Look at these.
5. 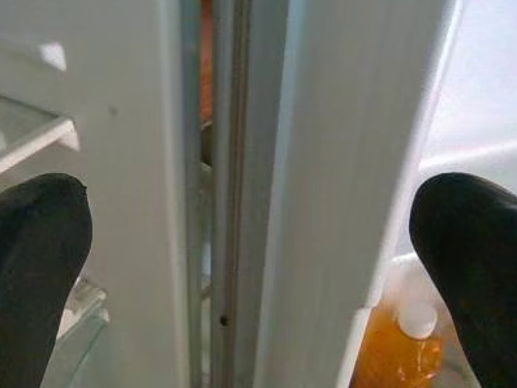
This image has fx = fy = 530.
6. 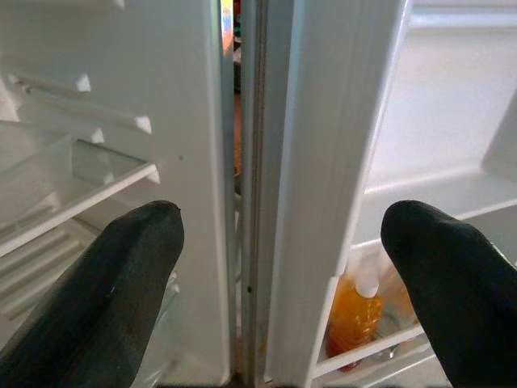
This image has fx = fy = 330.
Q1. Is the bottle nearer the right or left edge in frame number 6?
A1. Right.

